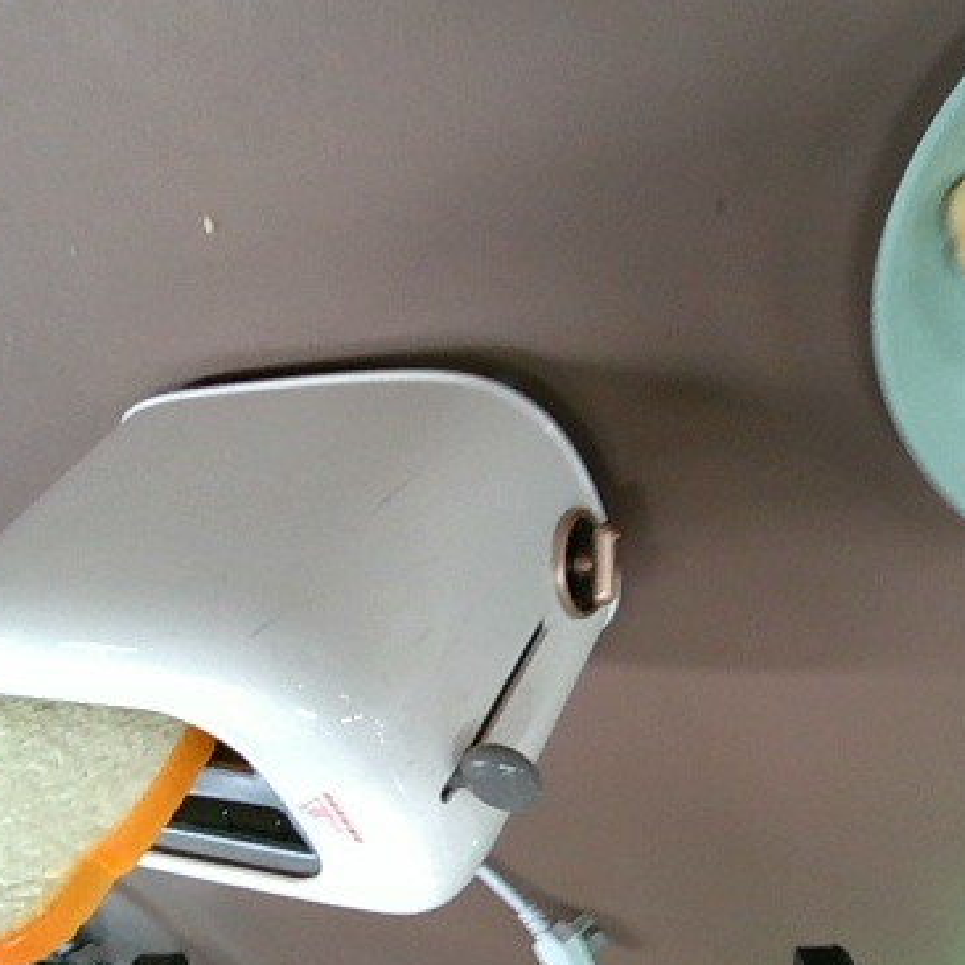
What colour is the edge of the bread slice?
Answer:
The edge of the bread slice is orange.
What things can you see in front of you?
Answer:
Toaster, bread slice, plate, power plug, table
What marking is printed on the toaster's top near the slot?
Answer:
A small red triangular warning mark
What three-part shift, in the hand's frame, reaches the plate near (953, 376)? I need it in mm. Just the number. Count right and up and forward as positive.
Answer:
(+125, +98, +165)
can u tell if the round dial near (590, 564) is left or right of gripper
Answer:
right
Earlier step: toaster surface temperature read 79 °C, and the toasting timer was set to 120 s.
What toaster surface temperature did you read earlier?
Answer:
The toaster surface temperature read 79 °C.
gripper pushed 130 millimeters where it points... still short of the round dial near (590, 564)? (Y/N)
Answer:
Y
